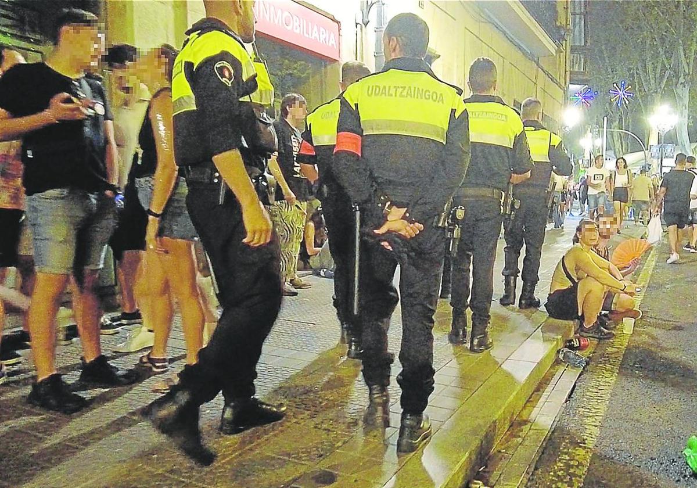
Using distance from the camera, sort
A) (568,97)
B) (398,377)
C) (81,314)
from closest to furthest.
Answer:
(398,377)
(81,314)
(568,97)

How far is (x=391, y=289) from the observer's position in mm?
3594

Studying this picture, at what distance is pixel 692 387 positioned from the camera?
511cm

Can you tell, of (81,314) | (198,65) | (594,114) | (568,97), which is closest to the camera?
(198,65)

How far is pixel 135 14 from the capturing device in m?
6.69

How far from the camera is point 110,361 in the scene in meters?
4.78

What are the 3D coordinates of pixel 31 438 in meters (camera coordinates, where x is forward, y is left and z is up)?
(3.45, 1.57, -0.96)

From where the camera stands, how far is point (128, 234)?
17.0 feet

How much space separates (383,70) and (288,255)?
13.5 feet

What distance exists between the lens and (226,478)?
10.0 feet

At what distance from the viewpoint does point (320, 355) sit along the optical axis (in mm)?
5090

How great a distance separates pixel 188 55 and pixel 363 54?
27.5ft

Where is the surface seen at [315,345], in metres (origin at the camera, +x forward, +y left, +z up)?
(5.40, 0.26, -0.79)

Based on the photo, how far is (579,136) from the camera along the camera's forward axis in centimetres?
5903

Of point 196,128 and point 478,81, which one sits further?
point 478,81

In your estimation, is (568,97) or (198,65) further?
(568,97)

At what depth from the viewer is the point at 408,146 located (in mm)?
3395

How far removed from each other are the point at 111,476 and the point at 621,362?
4.36 m

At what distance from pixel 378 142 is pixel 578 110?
138ft

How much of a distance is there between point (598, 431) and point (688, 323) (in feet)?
12.1

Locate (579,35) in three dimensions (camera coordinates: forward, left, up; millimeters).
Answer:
(36750, -12192, 11026)

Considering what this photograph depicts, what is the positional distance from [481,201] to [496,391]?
5.16 feet

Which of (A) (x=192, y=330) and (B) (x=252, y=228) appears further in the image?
(A) (x=192, y=330)
